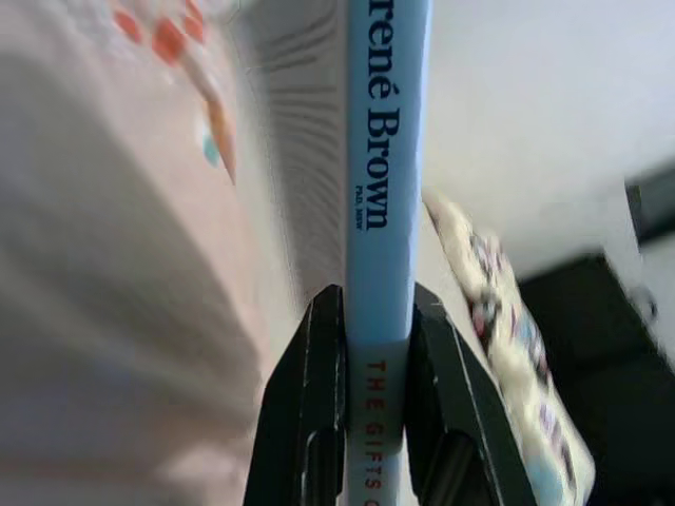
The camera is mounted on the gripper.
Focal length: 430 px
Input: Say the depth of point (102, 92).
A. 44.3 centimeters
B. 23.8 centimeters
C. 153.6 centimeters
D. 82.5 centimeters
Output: B
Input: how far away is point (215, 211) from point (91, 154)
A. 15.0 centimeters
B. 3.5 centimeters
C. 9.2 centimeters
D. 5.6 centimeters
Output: C
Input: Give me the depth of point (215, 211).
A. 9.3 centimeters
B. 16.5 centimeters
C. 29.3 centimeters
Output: C
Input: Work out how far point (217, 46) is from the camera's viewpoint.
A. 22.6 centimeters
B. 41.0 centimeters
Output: B
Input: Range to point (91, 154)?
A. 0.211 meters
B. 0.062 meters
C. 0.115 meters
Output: A
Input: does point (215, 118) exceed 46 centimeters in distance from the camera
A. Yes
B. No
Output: B
